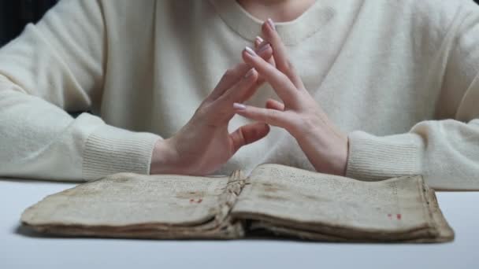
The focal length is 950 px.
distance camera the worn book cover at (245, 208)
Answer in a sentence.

The range from the camera to the worn book cover at (245, 208) is 86.6 centimetres.

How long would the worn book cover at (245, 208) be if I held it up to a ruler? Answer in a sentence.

A ruler laid along the worn book cover at (245, 208) would read about 39.0 centimetres.

